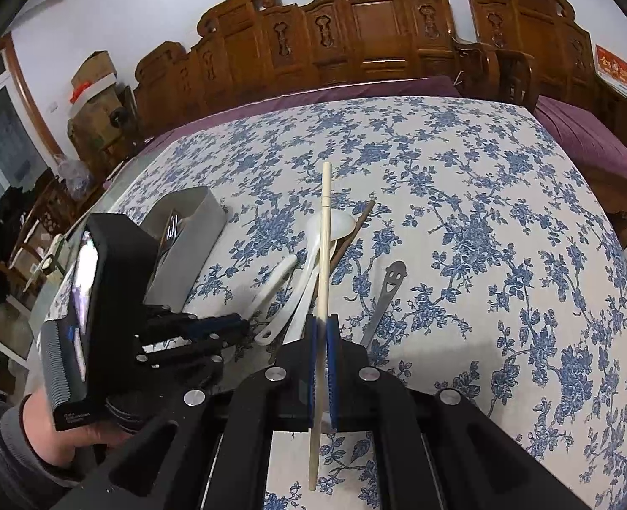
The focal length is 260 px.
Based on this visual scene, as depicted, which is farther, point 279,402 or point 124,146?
point 124,146

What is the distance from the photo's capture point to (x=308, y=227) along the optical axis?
0.287m

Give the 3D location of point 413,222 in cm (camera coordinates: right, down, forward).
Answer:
(10.8, -3.6, 26.4)

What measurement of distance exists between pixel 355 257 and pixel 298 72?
121.0 centimetres

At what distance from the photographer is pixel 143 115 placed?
146.2 cm

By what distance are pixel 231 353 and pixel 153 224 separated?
25.6cm

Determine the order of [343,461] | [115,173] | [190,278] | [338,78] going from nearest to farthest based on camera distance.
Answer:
[343,461], [190,278], [338,78], [115,173]

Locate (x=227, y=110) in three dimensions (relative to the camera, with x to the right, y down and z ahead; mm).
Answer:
(-490, -818, 1257)

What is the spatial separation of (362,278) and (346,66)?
116.3 centimetres

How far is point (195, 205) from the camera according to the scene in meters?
0.363

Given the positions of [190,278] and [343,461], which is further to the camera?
[190,278]

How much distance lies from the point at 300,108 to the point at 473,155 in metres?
0.442

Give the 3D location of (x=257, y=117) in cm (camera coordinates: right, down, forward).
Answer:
(-15.7, -37.9, 63.6)

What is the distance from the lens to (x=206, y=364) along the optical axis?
0.497ft

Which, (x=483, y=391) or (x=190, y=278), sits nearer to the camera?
(x=483, y=391)

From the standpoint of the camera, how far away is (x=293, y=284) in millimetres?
256

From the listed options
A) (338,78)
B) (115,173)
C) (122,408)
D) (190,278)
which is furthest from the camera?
(115,173)

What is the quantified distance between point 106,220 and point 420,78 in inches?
48.44

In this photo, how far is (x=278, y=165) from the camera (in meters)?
0.415

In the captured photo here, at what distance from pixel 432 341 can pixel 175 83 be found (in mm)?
1891

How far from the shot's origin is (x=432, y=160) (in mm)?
324

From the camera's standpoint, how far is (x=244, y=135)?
564mm

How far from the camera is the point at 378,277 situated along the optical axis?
0.767 feet
